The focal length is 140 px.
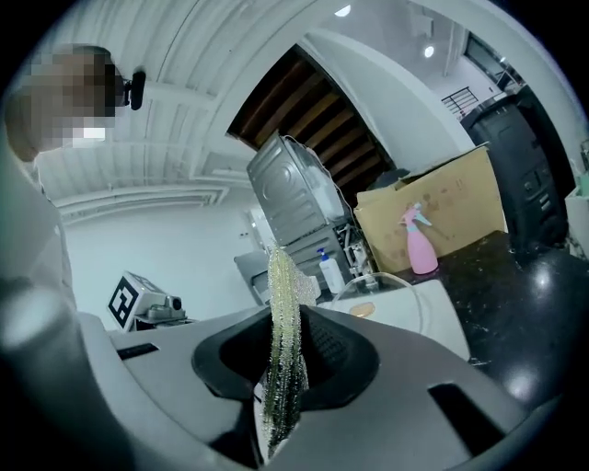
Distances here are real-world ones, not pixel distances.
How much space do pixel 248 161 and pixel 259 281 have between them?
6.752 feet

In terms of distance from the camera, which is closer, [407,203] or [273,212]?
[407,203]

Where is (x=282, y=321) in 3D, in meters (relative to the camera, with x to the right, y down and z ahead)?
(-0.006, 0.057, 0.084)

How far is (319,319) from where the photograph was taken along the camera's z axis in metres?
0.08

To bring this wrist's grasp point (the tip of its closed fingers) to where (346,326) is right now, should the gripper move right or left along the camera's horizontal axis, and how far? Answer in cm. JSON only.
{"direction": "right", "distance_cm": 3.6}

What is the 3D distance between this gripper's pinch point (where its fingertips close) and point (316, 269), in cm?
91.5

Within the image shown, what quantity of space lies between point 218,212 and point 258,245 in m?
1.00

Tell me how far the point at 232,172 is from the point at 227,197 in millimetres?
854

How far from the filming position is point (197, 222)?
210.6 centimetres

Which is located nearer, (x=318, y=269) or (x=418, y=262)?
(x=418, y=262)

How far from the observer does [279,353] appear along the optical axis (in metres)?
0.07

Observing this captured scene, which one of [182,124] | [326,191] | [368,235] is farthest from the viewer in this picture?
[182,124]

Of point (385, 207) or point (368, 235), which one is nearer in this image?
point (385, 207)

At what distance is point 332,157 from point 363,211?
181.7cm

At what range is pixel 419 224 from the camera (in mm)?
346

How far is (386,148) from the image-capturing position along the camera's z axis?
168.7 centimetres

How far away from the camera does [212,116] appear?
42.25 inches

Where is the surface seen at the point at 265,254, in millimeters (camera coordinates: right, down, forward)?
(-521, 369, 2638)

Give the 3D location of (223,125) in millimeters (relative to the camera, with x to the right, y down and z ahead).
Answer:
(-793, -1258, 1252)

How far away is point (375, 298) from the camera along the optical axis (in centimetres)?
40.4

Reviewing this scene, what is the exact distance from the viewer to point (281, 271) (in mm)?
99

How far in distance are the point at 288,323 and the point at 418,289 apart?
44.0 cm

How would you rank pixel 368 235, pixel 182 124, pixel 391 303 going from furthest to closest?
pixel 182 124 → pixel 368 235 → pixel 391 303

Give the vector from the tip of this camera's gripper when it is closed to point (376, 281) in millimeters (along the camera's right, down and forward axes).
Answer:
(316, 119, 345)

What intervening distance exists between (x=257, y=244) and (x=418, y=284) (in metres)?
2.70

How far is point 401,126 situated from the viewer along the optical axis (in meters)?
0.77

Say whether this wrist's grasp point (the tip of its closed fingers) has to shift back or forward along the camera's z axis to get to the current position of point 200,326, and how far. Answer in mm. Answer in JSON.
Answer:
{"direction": "back", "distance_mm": 47}
